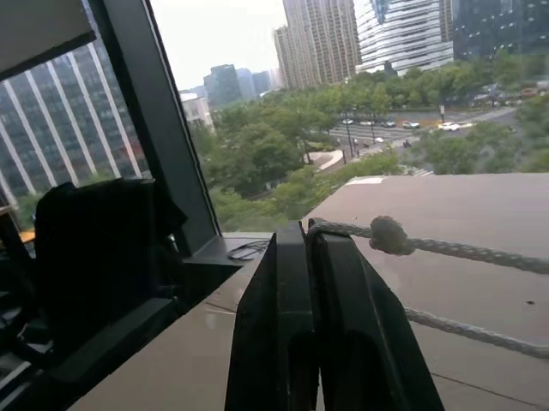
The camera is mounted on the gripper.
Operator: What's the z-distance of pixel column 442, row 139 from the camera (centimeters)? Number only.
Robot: 107.4
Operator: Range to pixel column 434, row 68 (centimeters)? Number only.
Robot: 102.6
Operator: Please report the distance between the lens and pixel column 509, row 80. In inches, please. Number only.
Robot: 37.9
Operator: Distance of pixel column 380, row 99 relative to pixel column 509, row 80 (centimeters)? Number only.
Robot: 36.0
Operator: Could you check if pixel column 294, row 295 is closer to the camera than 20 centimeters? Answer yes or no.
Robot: Yes.
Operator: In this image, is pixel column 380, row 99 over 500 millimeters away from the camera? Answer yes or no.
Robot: Yes.
